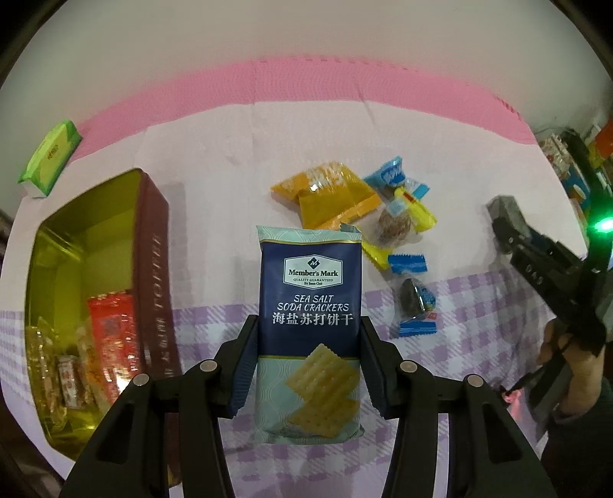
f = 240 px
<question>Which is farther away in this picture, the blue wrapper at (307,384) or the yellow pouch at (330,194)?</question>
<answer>the yellow pouch</answer>
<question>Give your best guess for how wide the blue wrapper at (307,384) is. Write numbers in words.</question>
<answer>fifty millimetres</answer>
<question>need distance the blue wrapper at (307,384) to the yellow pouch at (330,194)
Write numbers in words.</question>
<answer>one hundred thirty-seven millimetres</answer>
